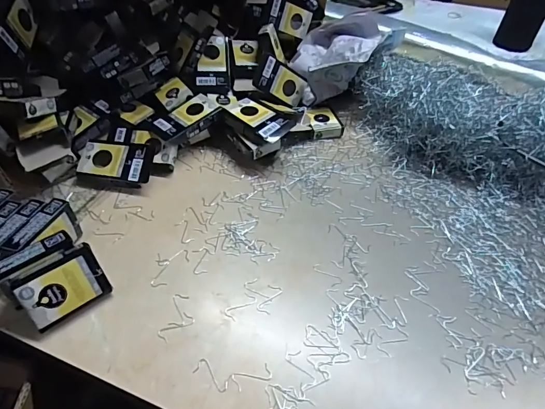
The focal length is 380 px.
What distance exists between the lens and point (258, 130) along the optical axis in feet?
1.690

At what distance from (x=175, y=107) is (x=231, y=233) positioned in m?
0.225

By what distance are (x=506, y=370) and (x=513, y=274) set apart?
123 mm

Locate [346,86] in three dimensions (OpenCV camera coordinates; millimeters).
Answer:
(123, -195, 630)

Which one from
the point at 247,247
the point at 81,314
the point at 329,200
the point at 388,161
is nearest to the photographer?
the point at 81,314

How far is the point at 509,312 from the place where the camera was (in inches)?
16.05

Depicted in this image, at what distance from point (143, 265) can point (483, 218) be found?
0.435m

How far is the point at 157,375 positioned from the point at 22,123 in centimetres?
35.6

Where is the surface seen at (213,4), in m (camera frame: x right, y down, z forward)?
(-0.103, -0.350, 0.664)

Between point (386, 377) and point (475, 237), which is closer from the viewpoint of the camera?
point (386, 377)

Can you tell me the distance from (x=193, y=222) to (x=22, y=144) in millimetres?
223

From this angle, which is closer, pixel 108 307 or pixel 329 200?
pixel 108 307

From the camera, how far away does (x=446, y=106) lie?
0.517m

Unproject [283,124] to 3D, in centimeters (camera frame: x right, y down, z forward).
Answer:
(1.6, -11.1, 52.6)

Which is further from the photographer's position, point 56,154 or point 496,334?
point 56,154

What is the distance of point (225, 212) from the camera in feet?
1.600

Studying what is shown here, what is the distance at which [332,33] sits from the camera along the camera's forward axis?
698mm

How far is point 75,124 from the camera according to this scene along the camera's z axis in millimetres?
531

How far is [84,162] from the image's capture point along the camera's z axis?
501mm

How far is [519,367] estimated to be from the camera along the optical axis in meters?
0.367

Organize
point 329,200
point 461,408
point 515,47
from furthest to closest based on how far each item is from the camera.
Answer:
point 515,47 > point 329,200 > point 461,408

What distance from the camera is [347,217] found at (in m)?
0.494

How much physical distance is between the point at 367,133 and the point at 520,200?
0.238m
